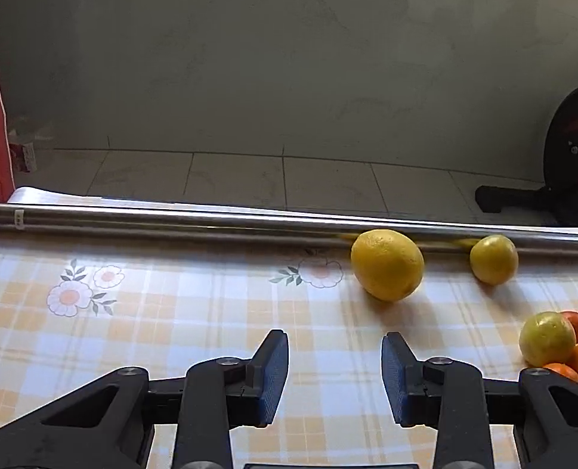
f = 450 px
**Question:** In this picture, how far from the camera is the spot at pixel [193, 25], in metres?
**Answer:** 1.180

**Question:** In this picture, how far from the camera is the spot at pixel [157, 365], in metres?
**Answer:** 0.295

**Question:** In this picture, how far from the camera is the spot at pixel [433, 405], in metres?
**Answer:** 0.097

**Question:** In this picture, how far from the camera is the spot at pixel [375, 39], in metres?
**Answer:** 1.224

